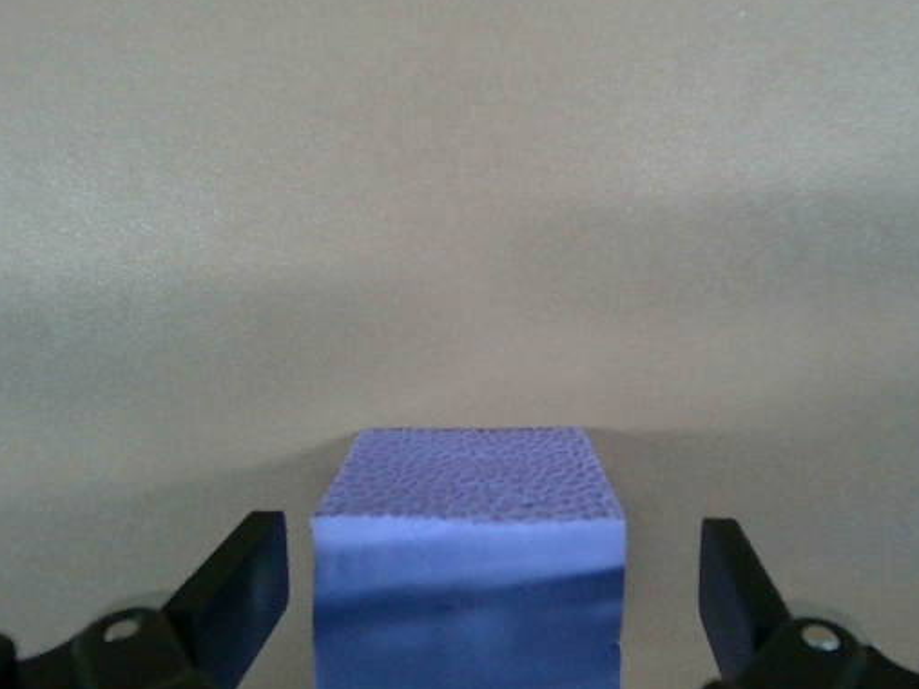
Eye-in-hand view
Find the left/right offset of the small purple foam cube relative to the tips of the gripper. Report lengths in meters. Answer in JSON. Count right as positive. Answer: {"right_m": -0.002}
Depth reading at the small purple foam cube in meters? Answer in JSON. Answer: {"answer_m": 0.127}
